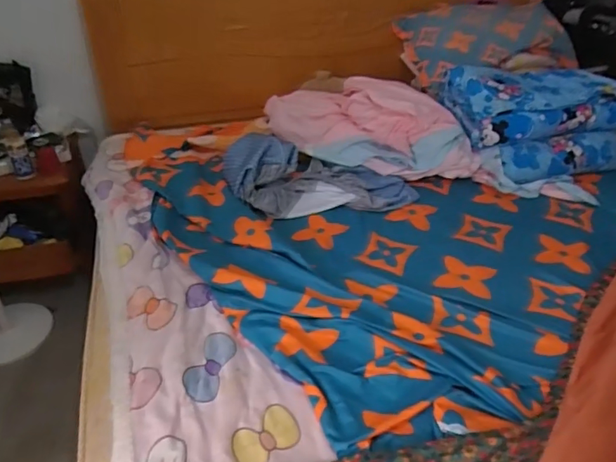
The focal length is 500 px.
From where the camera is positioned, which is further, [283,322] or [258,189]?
[258,189]

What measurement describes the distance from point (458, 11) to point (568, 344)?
4.620 ft

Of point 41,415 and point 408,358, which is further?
point 41,415

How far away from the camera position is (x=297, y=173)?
172.3 centimetres

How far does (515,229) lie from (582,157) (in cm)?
44.8

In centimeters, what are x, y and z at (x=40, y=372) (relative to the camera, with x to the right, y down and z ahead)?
(-89.5, 47.2, 165.7)

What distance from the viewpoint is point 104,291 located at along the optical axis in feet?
4.24

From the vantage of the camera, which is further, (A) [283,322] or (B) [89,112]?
(B) [89,112]

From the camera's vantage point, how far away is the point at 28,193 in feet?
5.75

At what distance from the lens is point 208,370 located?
1070mm

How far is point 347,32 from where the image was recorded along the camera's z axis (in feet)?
6.44

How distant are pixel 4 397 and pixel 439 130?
1.62 meters

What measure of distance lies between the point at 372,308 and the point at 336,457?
0.39 m

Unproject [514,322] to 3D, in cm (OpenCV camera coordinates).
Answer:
(50.2, 22.3, 120.8)

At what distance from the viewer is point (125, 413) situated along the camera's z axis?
3.221 feet

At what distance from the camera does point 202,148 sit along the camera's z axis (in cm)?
182.9

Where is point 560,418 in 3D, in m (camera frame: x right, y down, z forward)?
(0.441, 0.327, 0.866)

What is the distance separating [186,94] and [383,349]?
4.588 feet

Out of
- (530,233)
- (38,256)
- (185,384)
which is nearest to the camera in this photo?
(185,384)

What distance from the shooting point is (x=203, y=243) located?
1.42 m

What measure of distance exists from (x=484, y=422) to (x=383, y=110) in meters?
1.05

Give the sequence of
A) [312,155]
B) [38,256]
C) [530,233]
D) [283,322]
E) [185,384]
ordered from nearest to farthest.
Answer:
[185,384] → [283,322] → [530,233] → [312,155] → [38,256]

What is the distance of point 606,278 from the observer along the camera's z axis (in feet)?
4.22
